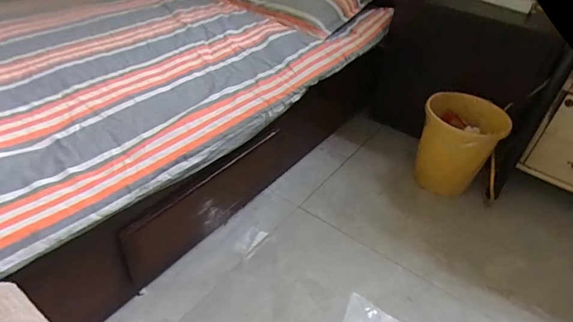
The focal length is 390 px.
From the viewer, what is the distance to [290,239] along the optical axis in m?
1.08

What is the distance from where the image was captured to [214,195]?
0.96 m

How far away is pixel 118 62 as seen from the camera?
0.98 metres

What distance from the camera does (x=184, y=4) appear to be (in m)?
1.47

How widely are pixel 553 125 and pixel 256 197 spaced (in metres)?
0.92

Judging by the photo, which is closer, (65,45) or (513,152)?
(65,45)

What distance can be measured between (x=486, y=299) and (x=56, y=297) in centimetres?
99.3

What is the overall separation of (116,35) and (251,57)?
15.57 inches

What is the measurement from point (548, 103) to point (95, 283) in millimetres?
1292

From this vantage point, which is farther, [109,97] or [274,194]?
[274,194]

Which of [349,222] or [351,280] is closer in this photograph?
[351,280]

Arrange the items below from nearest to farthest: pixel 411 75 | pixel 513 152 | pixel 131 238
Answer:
pixel 131 238
pixel 513 152
pixel 411 75

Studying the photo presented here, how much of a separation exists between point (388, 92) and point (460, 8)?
378mm

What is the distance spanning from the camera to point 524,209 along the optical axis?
1.27m

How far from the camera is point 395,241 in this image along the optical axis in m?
1.11

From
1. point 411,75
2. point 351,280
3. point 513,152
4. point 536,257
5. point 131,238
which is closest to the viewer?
point 131,238

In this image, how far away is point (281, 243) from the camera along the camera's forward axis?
1072 millimetres

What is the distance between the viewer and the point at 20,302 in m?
0.51

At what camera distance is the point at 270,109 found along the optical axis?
0.94 metres

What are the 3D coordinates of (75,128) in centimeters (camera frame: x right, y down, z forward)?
(-43.4, -6.6, 79.9)

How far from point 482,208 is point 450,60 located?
1.930 ft

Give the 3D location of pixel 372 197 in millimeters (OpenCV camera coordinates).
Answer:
(272, 115, 1226)

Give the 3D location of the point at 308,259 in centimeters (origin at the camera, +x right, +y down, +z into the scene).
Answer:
(5.8, 26.1, 103.3)
